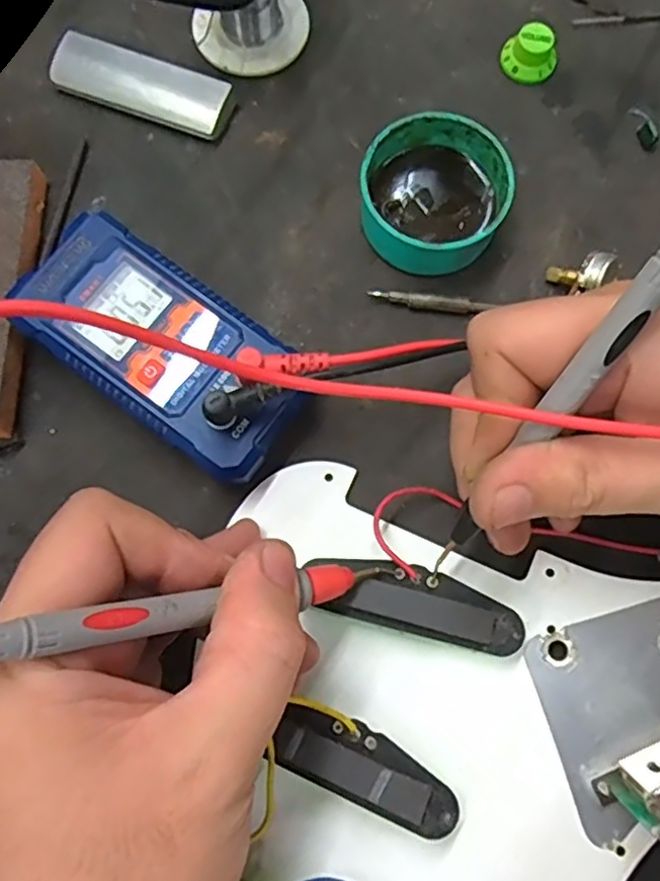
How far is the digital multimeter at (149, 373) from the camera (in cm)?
25.3
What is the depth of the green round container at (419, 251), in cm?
27.0
